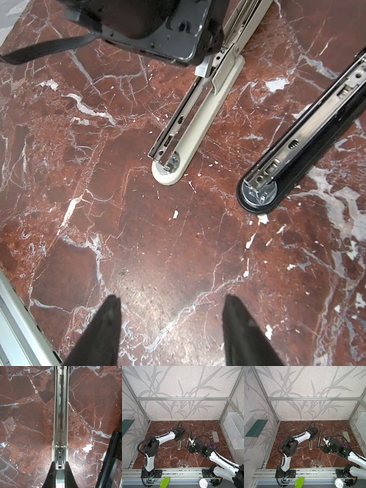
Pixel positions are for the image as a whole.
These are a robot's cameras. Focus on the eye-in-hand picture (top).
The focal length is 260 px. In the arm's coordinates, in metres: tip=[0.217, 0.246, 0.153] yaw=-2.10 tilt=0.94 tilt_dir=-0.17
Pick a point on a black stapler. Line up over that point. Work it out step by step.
Black stapler: at (327, 120)
Where the gripper would land: (240, 287)
Error right in the image ≈ 0.085 m
Error up in the image ≈ 0.111 m
Image right, in the arm's axes = (cos(yaw), sin(yaw)) = (cos(-2.10), sin(-2.10)) = (-0.505, -0.863)
Image up, in the arm's axes = (-sin(yaw), cos(yaw)) = (0.863, -0.505)
Move = error right × image right + error up × image up = 0.085 × (-0.505, -0.863) + 0.111 × (0.863, -0.505) = (0.053, -0.129) m
Goal = tip + move = (0.217, 0.246) + (0.053, -0.129) = (0.270, 0.117) m
Length of the move = √(0.053² + (-0.129)²) = 0.139 m
Lined up already (within 0.02 m)? 0.139 ≥ 0.02, so no
